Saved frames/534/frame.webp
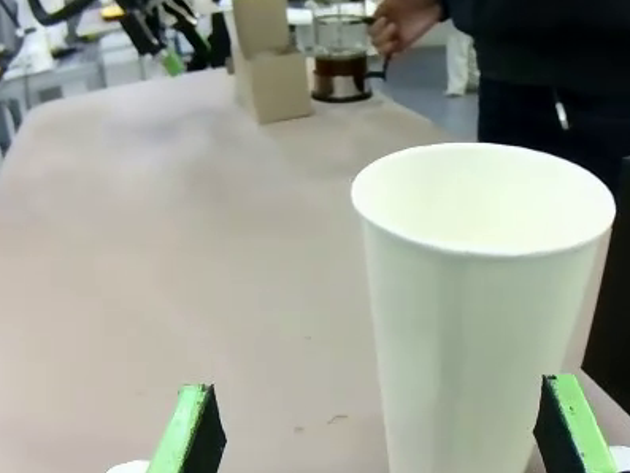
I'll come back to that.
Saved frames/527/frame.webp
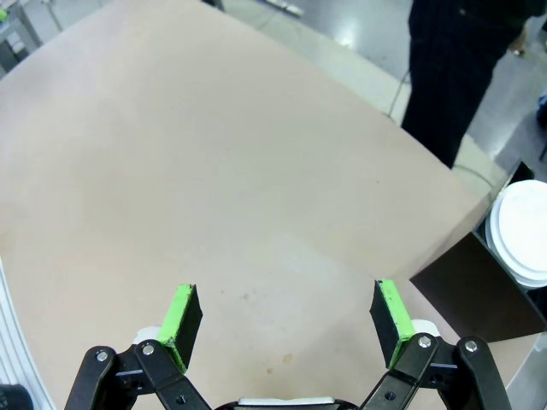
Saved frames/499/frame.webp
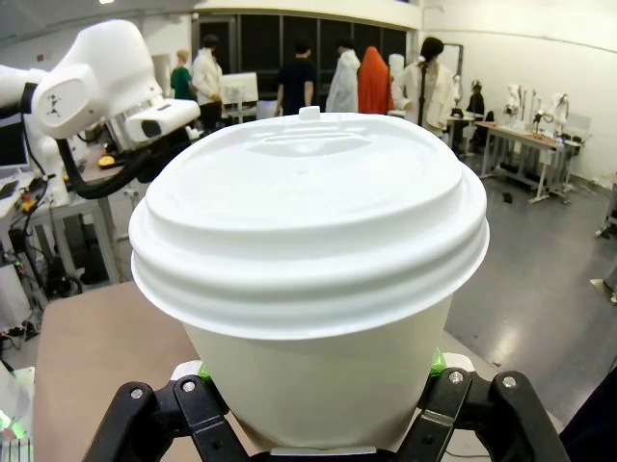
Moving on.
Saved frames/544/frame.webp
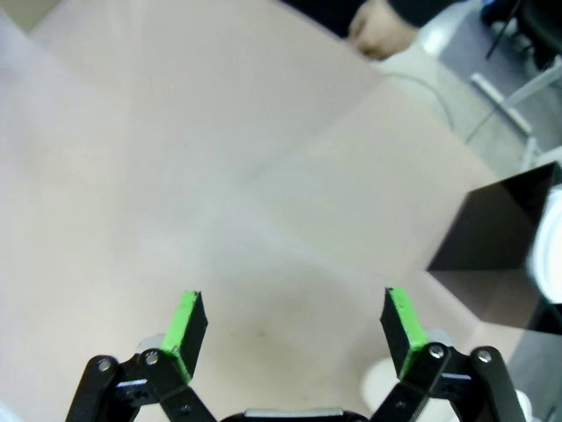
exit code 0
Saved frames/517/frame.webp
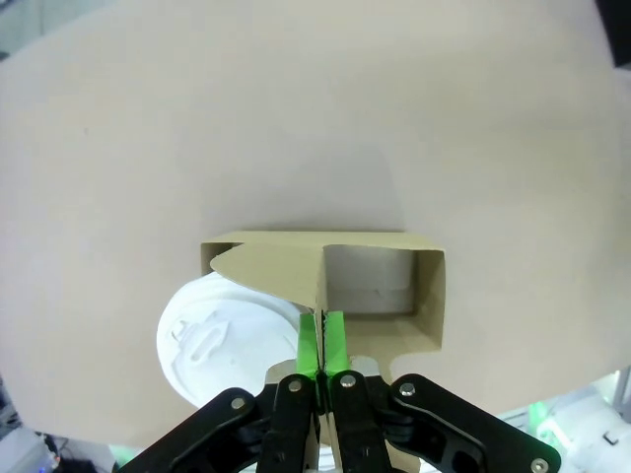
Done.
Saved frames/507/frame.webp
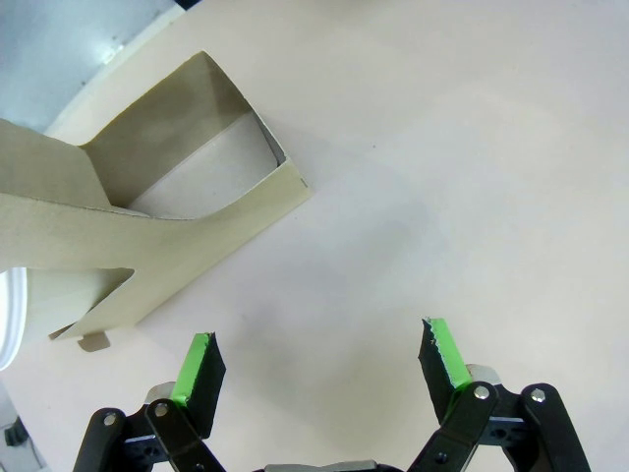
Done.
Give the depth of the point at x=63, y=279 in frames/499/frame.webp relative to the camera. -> 180.7 centimetres
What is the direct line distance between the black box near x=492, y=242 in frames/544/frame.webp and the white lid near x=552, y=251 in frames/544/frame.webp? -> 6.4 centimetres
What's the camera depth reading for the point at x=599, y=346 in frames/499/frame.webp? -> 159.4 centimetres
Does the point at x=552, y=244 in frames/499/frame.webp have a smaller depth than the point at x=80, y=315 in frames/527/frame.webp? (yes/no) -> no
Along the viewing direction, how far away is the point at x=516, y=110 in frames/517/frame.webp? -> 34.6 centimetres
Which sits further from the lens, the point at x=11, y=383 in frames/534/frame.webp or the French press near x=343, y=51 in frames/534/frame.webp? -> the French press near x=343, y=51 in frames/534/frame.webp
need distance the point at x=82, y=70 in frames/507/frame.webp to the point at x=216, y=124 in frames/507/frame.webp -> 168.2 centimetres
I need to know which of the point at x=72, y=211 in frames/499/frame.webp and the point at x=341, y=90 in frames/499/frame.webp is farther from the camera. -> the point at x=341, y=90 in frames/499/frame.webp
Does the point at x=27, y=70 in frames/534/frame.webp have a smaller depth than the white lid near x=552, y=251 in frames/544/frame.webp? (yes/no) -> no
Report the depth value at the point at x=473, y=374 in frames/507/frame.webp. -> 9.8 centimetres
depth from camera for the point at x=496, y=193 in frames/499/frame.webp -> 407.6 centimetres
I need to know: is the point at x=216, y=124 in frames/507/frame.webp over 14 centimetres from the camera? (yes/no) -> yes
